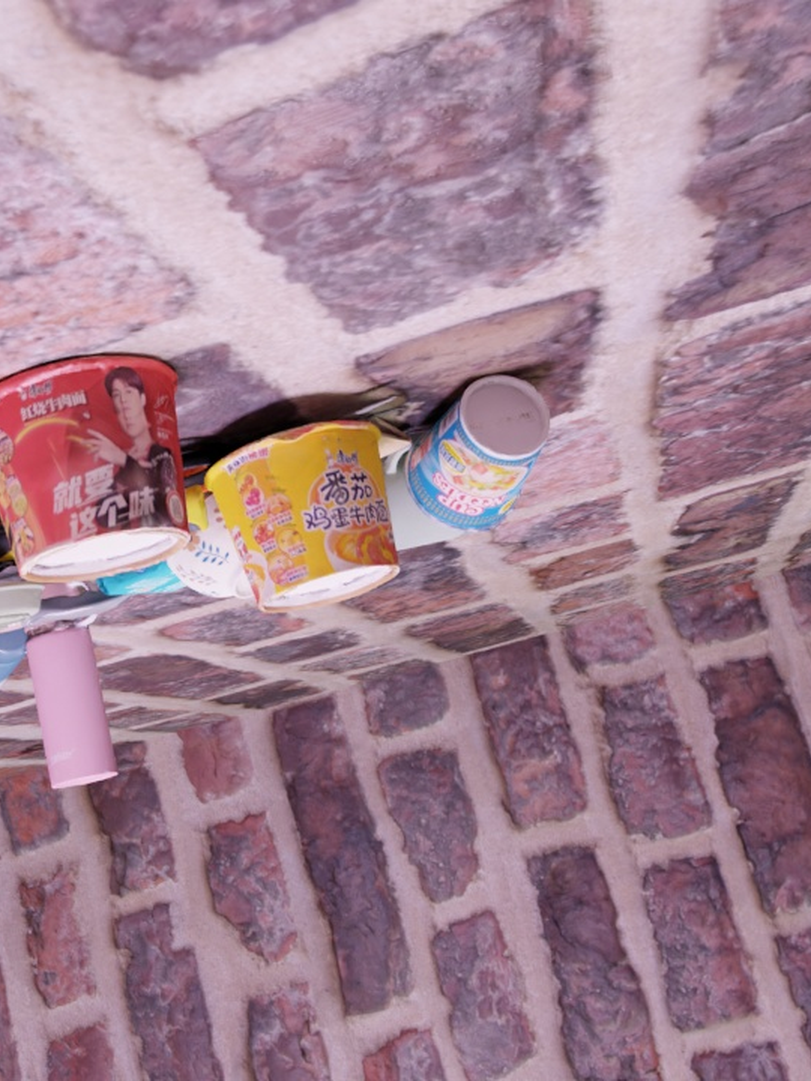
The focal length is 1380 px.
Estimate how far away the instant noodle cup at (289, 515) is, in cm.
102.5
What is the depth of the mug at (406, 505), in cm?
117.1
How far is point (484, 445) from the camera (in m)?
1.016
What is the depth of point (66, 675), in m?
1.309
